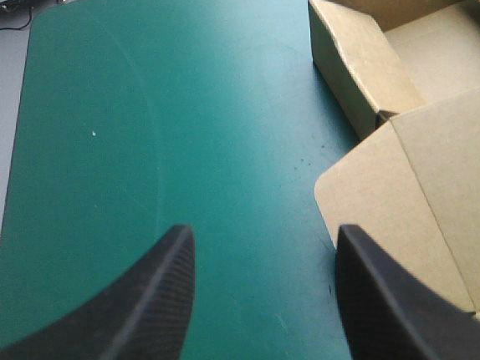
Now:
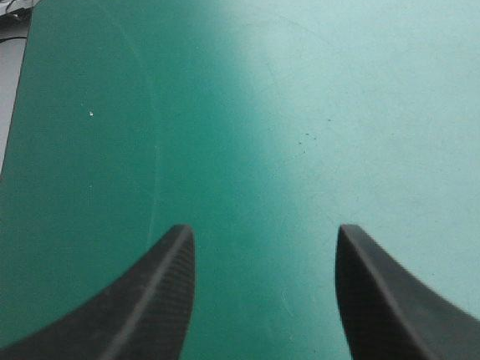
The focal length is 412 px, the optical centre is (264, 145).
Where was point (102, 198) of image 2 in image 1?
[106, 217]
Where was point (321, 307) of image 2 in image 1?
[315, 326]
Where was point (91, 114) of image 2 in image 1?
[93, 133]
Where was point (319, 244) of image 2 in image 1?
[313, 266]
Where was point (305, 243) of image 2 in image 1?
[300, 265]
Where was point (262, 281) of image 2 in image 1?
[261, 300]
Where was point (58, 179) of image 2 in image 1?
[63, 197]
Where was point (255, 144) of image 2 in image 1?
[253, 167]
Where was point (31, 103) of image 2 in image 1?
[33, 120]
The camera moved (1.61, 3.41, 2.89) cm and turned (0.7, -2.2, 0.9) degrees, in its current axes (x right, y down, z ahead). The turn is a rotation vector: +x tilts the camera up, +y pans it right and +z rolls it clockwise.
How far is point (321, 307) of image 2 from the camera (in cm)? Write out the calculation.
Same point in image 1: (315, 326)
Lens distortion: small
Without the rotation = (315, 326) rotated by (-0.7, 2.2, -0.9) degrees = (334, 332)
Disparity in y = 332 - 307 = 25 px
Pixels from centre = 332 - 145 = 187 px
Depth = (focal length * move down - pixels from centre * move ahead) / disparity = (412 * 3.41 - 187 * 2.89) / 25 = (1404.92 - 540.43) / 25 = 864.49 / 25 = 34.6 cm
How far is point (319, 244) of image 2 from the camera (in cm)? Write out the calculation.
Same point in image 1: (313, 266)
Lens distortion: small
Without the rotation = (313, 266) rotated by (-0.7, 2.2, -0.9) degrees = (331, 271)
Disparity in y = 271 - 244 = 27 px
Pixels from centre = 271 - 145 = 126 px
Depth = (focal length * move down - pixels from centre * move ahead) / disparity = (412 * 3.41 - 126 * 2.89) / 27 = (1404.92 - 364.14) / 27 = 1040.78 / 27 = 38.5 cm
